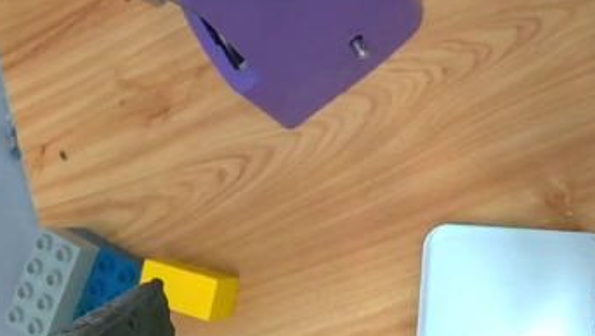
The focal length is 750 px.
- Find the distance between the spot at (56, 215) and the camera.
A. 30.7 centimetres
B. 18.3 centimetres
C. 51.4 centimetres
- C. 51.4 centimetres
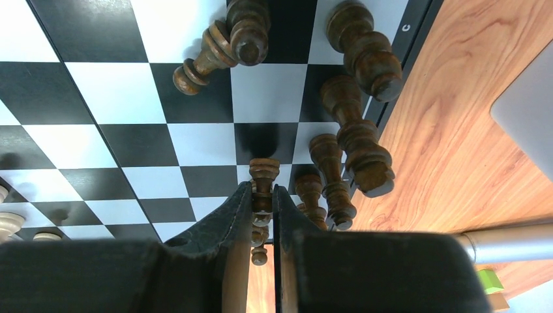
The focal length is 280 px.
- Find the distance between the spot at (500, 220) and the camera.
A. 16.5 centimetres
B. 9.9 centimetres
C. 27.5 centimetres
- C. 27.5 centimetres
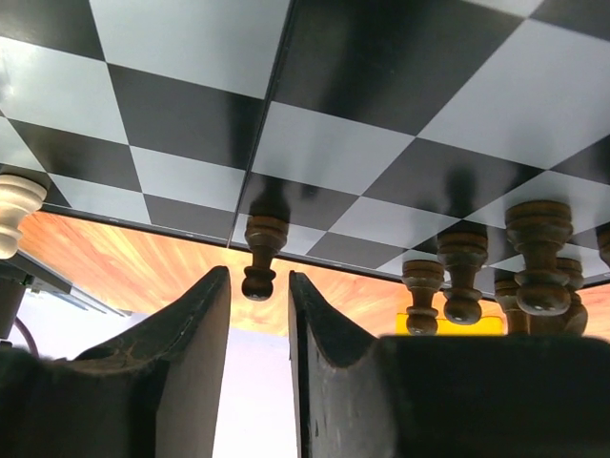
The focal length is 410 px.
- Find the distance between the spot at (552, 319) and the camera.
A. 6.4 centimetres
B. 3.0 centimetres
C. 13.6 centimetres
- C. 13.6 centimetres
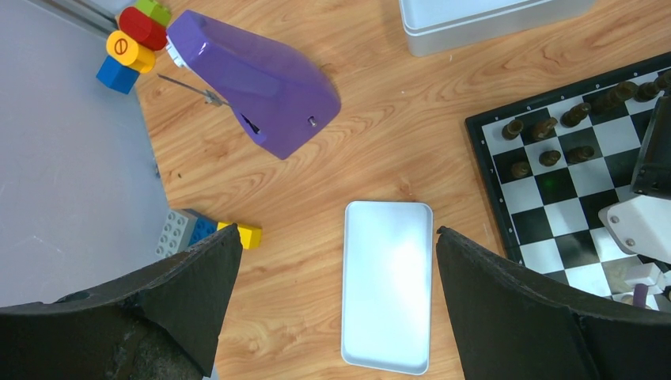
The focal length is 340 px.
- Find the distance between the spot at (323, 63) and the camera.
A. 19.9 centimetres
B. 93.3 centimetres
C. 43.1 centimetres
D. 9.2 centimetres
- C. 43.1 centimetres
